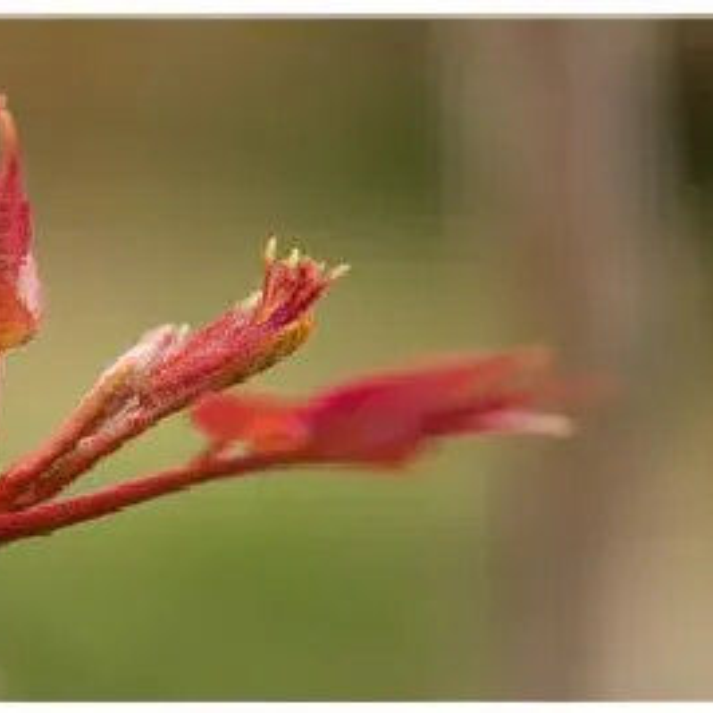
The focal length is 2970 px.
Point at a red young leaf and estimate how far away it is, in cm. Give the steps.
Location: (392, 411)
Edges: (205, 432), (556, 392)
Span in pixels = √((556 - 205)² + (432 - 392)²) = 353 px
Physical span ≈ 2.5 cm
Depth = focal length · physical span / span in pixels = 2970 · 2.5 / 353 = 21.0 cm
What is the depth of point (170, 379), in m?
0.208
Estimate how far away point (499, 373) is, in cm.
21.4
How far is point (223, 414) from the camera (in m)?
0.210
